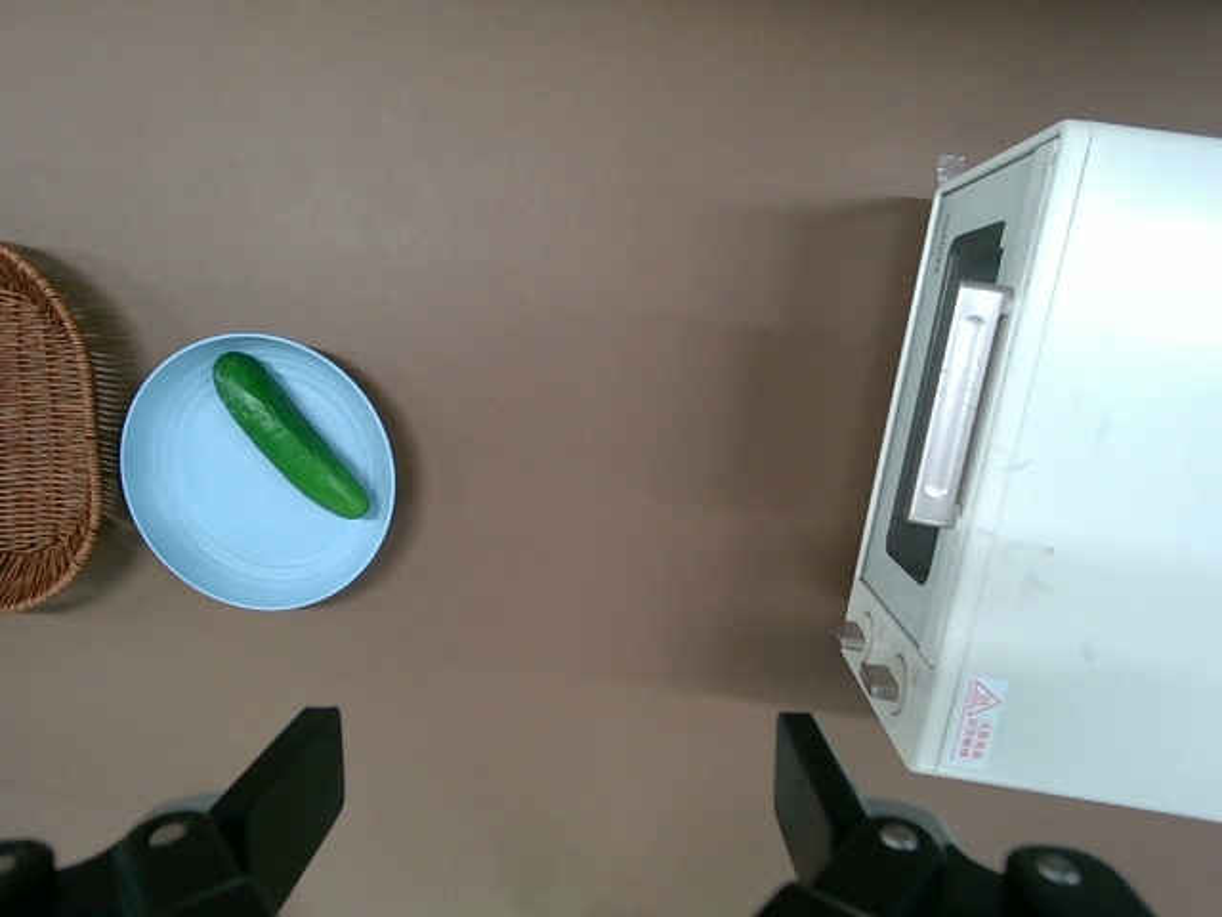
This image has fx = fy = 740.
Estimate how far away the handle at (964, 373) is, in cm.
39.9
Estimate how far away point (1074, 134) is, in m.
0.358
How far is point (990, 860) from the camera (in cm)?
64.8
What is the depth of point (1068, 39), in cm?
53.9
